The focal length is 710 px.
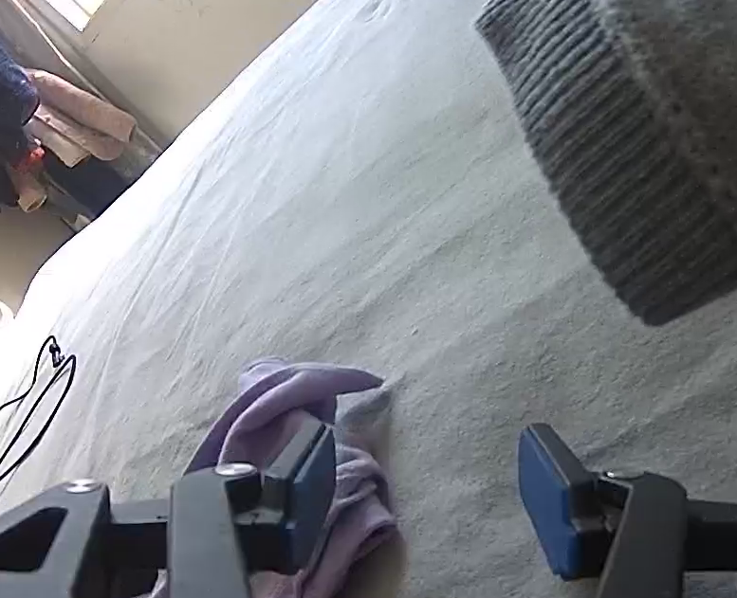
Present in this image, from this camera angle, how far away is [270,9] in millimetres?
2235

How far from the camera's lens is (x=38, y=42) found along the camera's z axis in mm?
2242

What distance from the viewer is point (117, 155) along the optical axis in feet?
7.915

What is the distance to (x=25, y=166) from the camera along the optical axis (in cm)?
222.4

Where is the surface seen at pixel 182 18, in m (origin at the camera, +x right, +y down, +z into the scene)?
(-0.661, -0.968, 2.268)

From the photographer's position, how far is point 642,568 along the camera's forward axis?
70mm

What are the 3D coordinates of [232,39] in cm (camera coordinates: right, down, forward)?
(-48.0, -89.3, 230.5)

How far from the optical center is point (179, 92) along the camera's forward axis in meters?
2.438

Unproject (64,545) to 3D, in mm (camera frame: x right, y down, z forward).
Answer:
(-36, 29, 74)

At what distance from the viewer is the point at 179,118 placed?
8.197ft

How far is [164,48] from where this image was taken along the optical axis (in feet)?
7.686

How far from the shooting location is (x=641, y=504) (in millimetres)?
86
